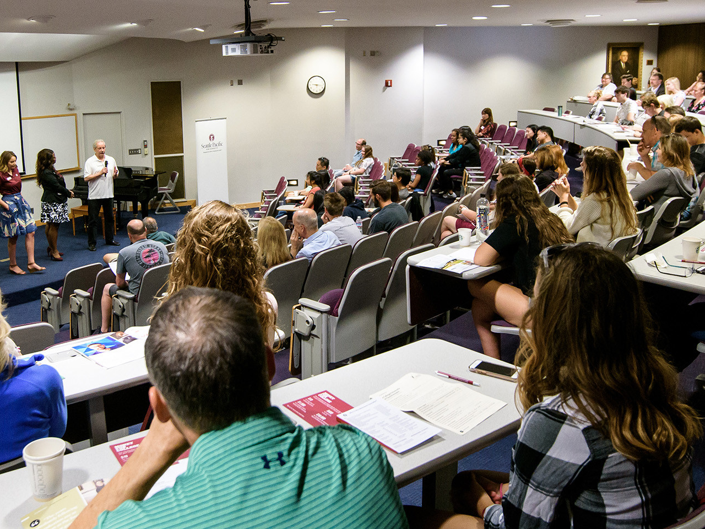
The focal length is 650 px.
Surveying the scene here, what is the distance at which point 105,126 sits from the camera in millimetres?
11762

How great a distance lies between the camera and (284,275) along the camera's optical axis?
440 cm

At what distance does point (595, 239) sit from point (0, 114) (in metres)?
9.19

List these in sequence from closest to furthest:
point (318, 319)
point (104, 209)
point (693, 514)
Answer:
point (693, 514) → point (318, 319) → point (104, 209)

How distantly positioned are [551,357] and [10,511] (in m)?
1.41

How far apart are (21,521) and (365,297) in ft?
8.61

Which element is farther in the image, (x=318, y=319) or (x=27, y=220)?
(x=27, y=220)

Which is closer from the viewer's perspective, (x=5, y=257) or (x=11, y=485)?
(x=11, y=485)

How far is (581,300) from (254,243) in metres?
1.38

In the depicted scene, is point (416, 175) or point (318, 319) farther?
point (416, 175)

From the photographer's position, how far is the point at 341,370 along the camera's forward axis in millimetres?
2390

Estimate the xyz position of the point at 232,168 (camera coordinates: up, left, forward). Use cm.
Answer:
(196, 244, 1325)

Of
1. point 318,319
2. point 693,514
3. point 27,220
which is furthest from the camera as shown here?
point 27,220

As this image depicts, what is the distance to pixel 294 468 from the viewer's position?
114 cm

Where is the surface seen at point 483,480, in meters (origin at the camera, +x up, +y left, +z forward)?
(-0.69, -0.42, 2.08)

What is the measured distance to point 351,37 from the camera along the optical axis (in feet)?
45.1

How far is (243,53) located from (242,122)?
5.59 m

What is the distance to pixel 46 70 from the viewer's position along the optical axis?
1077 centimetres

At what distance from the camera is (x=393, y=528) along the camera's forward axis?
1.24 m

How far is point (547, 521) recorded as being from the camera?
1.53m

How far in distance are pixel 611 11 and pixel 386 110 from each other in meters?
4.93

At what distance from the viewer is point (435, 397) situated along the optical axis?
2144 millimetres

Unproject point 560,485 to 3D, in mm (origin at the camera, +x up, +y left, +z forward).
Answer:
(-510, -480, 1506)
